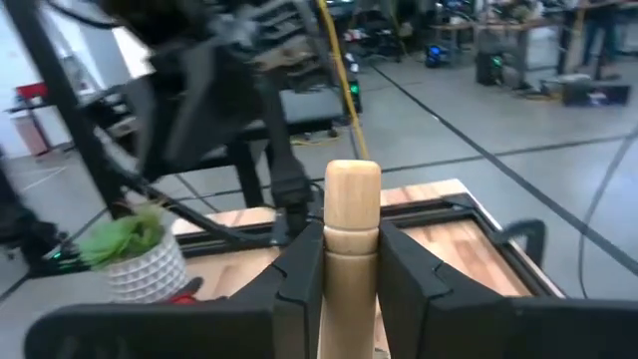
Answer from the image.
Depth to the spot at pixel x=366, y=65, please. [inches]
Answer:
The depth is 255.6 in.
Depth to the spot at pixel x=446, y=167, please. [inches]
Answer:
The depth is 108.9 in.
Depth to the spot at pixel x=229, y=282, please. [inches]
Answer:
The depth is 24.5 in.
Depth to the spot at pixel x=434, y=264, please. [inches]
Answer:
The depth is 2.9 in.
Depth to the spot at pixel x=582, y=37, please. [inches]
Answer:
The depth is 140.6 in.
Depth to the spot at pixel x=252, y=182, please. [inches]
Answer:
The depth is 47.8 in.
